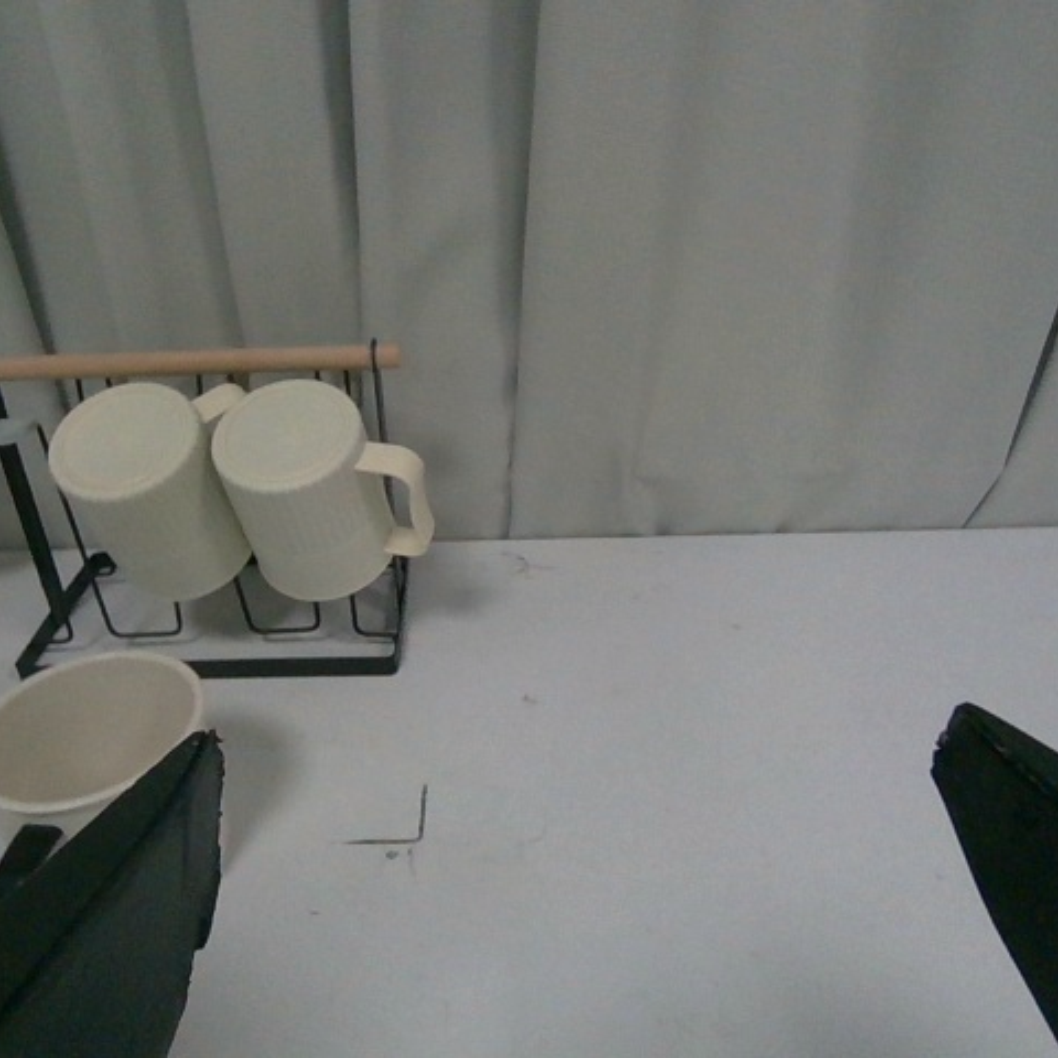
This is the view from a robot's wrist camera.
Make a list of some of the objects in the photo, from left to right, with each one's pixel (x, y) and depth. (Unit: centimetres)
white mug: [133, 463]; 41.9 cm
white mug: [296, 461]; 41.7 cm

